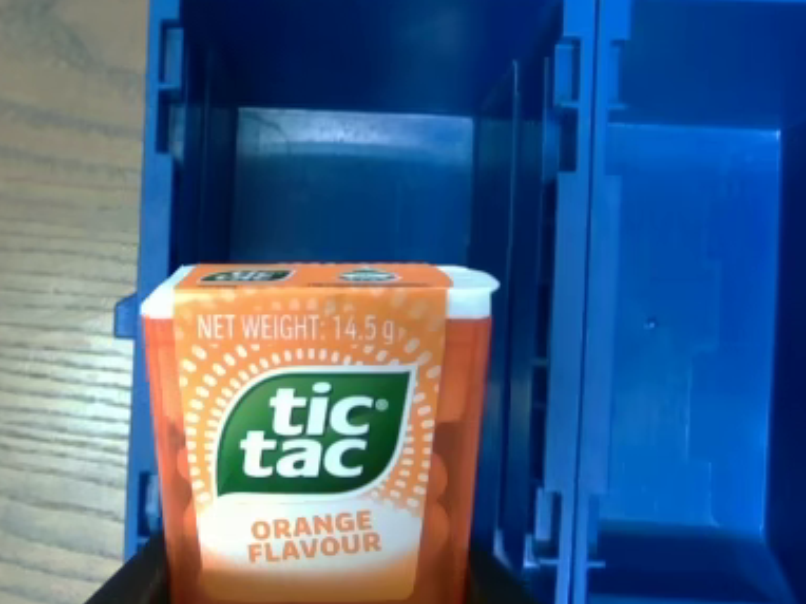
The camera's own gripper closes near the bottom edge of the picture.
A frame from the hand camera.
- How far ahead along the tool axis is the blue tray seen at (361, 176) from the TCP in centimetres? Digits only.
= 15.1
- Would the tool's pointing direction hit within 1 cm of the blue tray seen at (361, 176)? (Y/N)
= N
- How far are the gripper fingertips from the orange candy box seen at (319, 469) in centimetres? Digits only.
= 3.3
